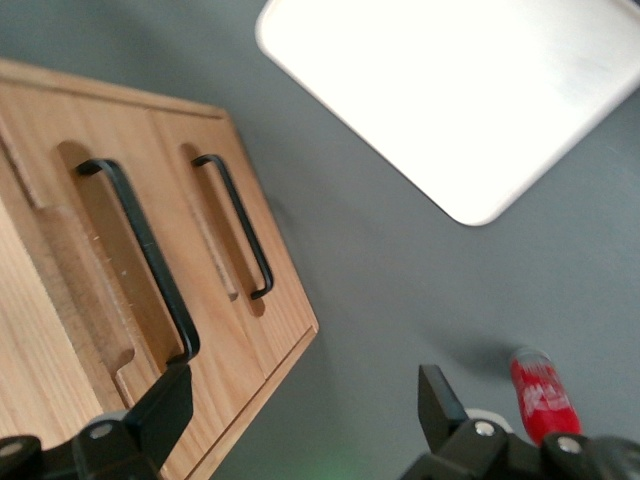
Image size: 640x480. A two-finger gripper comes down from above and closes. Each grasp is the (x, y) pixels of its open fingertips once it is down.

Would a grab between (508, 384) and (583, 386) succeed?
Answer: No

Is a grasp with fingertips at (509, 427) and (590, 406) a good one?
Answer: Yes

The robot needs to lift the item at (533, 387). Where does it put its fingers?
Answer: [[502, 419], [594, 403]]

